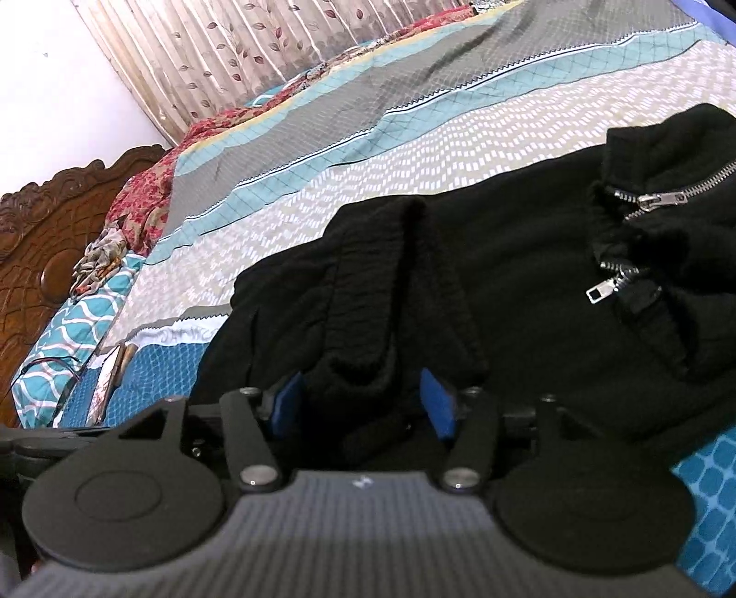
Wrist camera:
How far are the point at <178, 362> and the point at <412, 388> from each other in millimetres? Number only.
288

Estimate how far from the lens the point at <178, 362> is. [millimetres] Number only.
330

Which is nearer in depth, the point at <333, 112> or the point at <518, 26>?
point at <518, 26>

